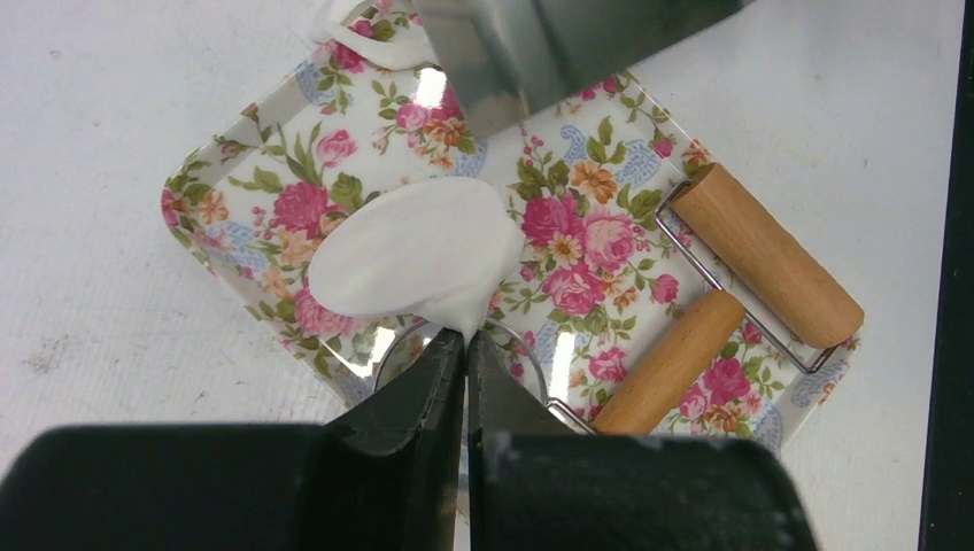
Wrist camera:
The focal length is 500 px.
If x runs from the photo's left edge rightward, is the shiny spatula blade located at (x=525, y=51)'s x minus the brown wooden roller located at (x=714, y=206)'s x negative?
Yes.
Looking at a see-through print of this image from behind, is the brown wooden roller located at (x=714, y=206) to the left or right of the shiny spatula blade located at (x=525, y=51)?
Left.
